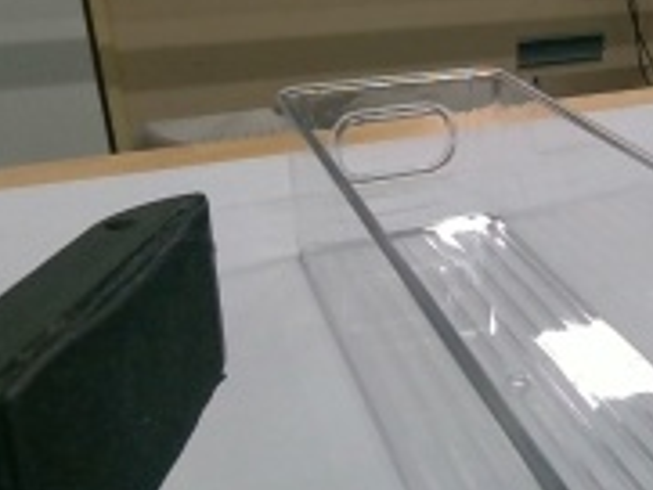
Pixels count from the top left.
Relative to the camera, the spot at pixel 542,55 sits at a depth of 5.3 ft.
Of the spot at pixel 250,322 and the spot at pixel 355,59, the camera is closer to the spot at pixel 250,322.
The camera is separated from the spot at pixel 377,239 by 0.6 ft.
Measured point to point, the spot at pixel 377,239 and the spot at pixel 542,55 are 5.1 ft apart.
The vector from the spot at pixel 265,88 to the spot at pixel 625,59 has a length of 2.6 ft.
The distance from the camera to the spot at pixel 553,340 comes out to 0.9 ft.
